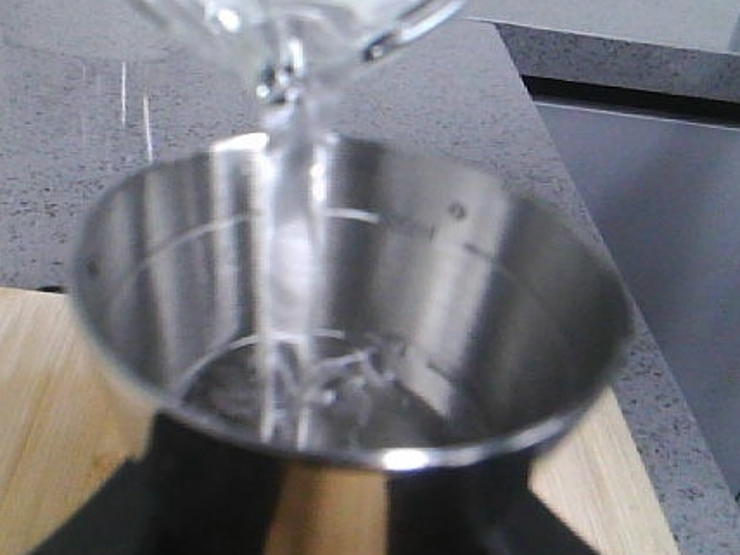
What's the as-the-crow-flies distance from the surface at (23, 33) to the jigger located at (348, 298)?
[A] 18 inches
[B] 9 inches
[A]
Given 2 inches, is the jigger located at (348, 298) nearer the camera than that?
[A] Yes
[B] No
[B]
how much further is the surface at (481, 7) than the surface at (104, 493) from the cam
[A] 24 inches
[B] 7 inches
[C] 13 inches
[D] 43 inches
[A]
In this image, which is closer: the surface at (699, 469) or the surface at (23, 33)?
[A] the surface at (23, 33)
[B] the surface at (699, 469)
[B]
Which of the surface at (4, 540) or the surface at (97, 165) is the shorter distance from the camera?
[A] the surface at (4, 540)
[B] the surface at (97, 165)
[A]
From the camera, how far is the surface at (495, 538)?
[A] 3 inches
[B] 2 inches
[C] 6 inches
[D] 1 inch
[A]
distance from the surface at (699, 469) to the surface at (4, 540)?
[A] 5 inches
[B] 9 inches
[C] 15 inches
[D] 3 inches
[B]
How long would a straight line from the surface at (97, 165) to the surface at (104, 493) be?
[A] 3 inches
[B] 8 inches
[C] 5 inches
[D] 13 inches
[D]
